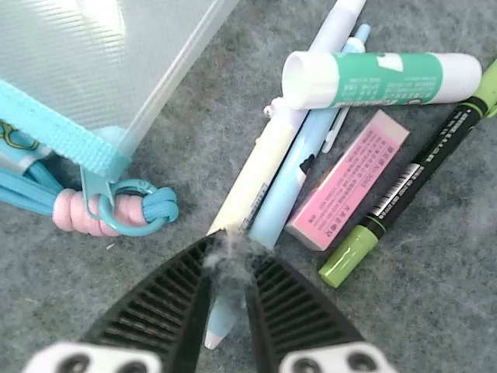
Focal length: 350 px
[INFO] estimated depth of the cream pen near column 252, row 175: 0.135 meters.
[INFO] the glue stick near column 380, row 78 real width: 0.019 meters.
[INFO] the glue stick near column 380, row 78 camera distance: 0.128 meters.
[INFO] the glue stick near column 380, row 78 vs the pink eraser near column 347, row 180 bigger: The glue stick.
